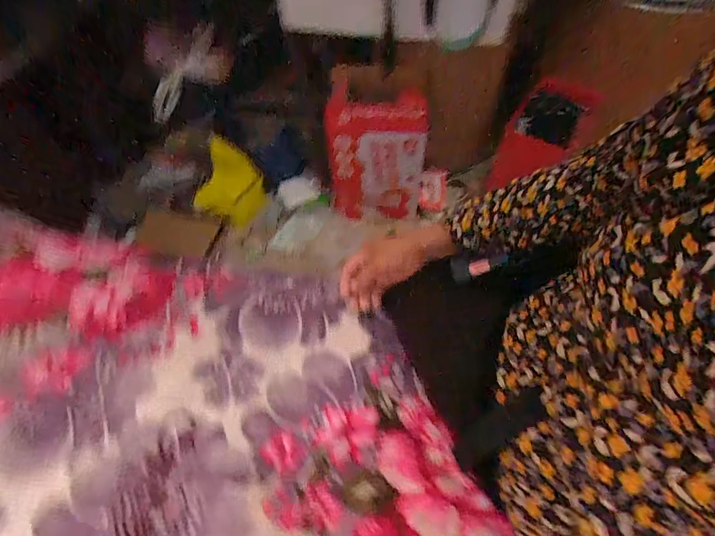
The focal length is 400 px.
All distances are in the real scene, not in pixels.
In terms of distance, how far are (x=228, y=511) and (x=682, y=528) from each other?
43.8 centimetres

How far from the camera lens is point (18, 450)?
50.1cm

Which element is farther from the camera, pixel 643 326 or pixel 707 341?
pixel 643 326

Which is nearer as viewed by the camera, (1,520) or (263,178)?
(1,520)

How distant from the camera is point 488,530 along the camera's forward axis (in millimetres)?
448

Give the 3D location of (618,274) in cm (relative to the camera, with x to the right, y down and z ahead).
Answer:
(16.8, 0.4, 26.0)

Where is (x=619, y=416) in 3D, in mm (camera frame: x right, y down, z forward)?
(157, 89, 242)

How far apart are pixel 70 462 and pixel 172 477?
0.424 feet

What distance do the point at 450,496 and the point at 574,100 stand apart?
0.947 meters

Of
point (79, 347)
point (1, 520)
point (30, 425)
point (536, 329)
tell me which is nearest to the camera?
point (536, 329)

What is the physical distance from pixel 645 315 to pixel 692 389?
0.057 meters

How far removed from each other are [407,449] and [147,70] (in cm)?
87.9

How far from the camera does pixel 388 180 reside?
1.075 m

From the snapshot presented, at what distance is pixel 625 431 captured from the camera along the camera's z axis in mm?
230

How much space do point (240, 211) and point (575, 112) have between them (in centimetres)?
98.6

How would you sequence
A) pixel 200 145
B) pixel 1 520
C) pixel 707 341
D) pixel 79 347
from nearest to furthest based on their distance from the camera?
pixel 707 341
pixel 1 520
pixel 79 347
pixel 200 145

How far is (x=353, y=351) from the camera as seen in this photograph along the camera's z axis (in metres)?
0.550

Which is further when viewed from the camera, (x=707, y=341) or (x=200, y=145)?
(x=200, y=145)

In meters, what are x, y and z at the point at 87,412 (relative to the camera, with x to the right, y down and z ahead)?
(-0.353, 0.189, 0.526)

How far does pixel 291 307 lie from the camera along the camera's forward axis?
606 mm

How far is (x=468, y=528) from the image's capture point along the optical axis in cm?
45.1

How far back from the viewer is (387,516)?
0.469 meters

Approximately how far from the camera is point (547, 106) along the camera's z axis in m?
0.990
